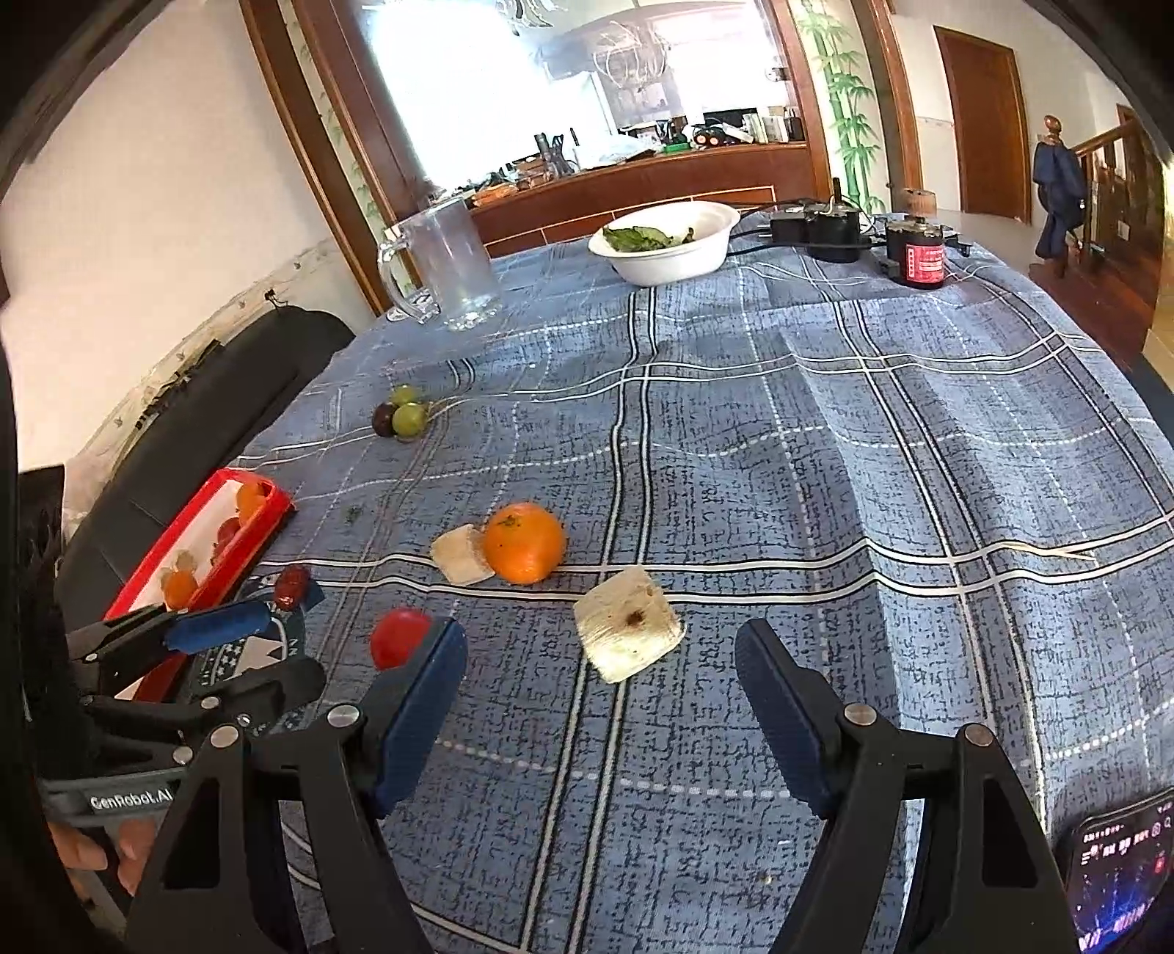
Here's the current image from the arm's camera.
[request] The pale chunk at column 625, row 621 and the tomato at column 401, row 630: distance?
[reply] approx. 3.7 inches
[request] Quick one: is the pale chunk at column 625, row 621 under 2.2 inches wide? (Y/N)
[reply] Y
[request] Looking at the picture, what's the actual width of the orange at column 523, row 541?
[reply] approx. 1.4 inches
[request] In this picture, how far from the camera is the tomato at column 401, row 630?
[reply] approx. 6.5 inches
